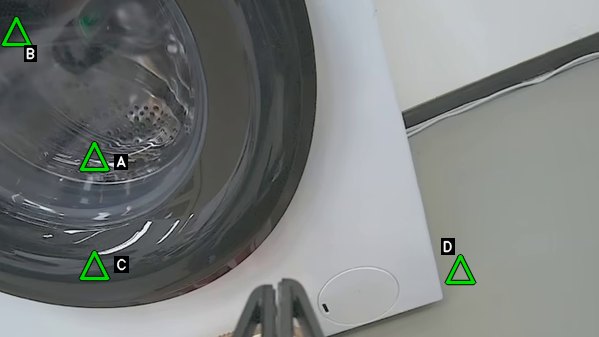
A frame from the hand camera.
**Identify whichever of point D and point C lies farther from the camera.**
Point D.

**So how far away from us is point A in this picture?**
44.3 cm.

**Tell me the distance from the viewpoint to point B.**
39.1 cm.

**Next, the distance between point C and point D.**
51.0 cm.

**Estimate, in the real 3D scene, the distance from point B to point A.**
12.8 cm.

